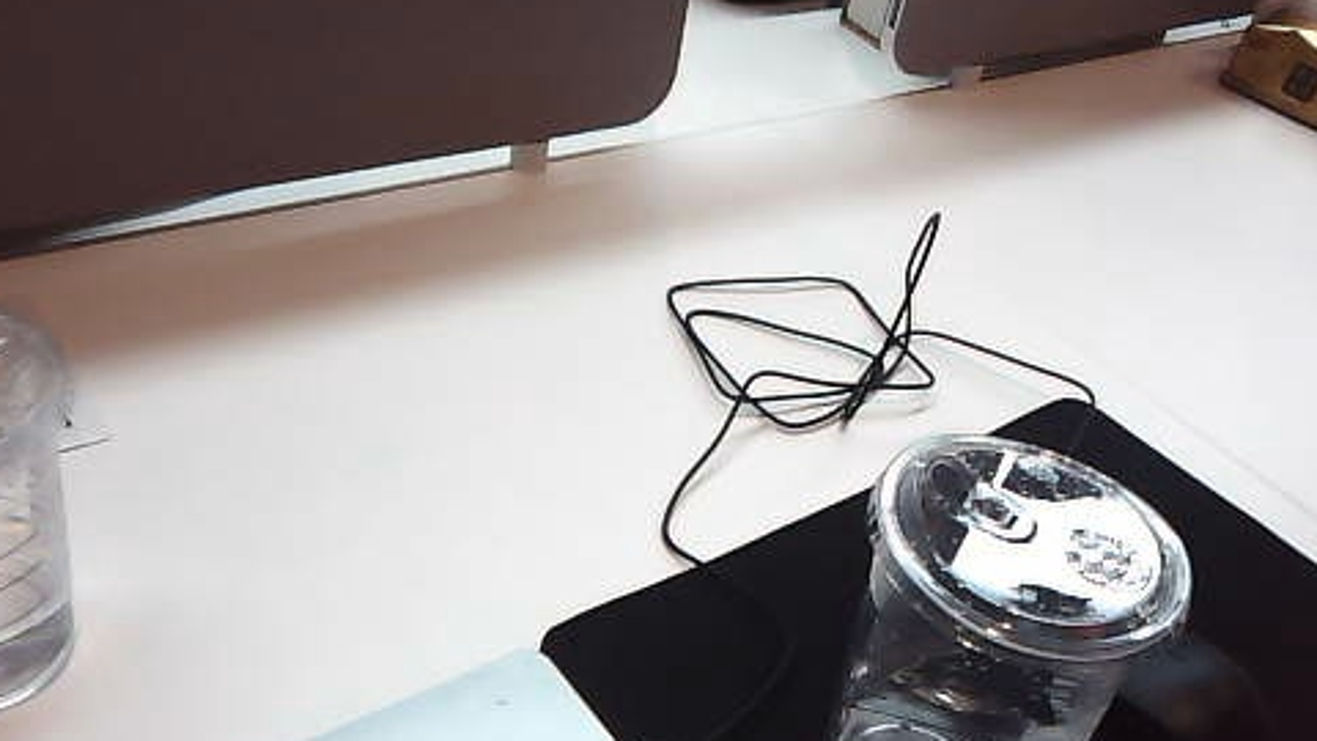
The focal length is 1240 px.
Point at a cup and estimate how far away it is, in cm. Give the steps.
Pixel: (1024, 574)
Edge pixels: (854, 640), (1115, 688)
Span in pixels = √((1115 − 854)² + (688 − 640)²) = 265 px
True span ≈ 7.9 cm
Depth = focal length × true span ÷ span in pixels = 1240 × 7.9 ÷ 265 = 37.0 cm
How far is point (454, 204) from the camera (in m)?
0.749
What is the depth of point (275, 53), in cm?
63.3
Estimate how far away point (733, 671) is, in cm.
50.7
